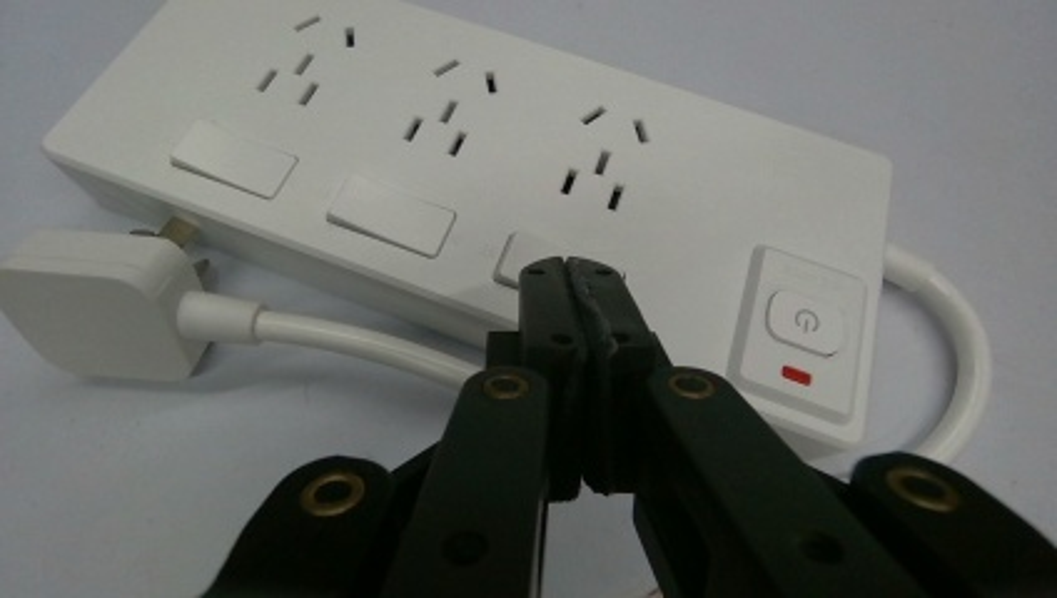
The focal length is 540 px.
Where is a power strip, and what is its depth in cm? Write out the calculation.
Location: (397, 153)
Opposite edges: (111, 66), (876, 311)
Size in pixels = sqrt((876 - 111)^2 + (311 - 66)^2) = 803 px
Actual size: about 21.4 cm
Depth = focal length * actual size / size in pixels = 540 * 21.4 / 803 = 14.4 cm
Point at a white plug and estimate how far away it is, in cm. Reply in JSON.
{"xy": [93, 285], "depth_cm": 11.4}
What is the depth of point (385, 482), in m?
0.061
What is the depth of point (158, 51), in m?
0.152
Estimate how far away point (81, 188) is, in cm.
16.3
